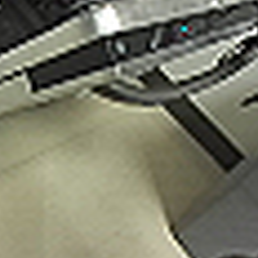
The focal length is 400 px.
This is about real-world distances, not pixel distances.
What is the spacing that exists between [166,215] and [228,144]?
0.46 meters

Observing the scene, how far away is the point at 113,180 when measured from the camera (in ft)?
4.50

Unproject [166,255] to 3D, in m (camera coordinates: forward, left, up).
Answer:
(1.290, -0.116, -0.399)

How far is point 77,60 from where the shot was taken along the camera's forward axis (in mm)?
527

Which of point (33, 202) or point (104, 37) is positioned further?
point (33, 202)

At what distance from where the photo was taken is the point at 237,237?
1.21 metres

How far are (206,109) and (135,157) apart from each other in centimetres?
39.4

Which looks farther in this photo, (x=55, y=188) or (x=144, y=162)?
(x=144, y=162)

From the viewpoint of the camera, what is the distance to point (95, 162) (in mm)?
1380

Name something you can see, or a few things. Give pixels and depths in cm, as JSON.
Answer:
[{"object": "door", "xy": [157, 33], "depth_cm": 55.5}]

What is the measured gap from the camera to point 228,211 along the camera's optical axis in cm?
119.1

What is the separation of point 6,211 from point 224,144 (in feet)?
3.13

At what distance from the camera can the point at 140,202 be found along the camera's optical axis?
1372mm

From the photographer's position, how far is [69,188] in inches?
49.12

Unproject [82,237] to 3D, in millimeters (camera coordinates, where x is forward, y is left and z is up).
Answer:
(1163, 137, -317)

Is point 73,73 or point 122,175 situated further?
point 122,175

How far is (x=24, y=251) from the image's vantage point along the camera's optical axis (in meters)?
1.04

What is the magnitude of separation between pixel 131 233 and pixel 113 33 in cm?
89.3
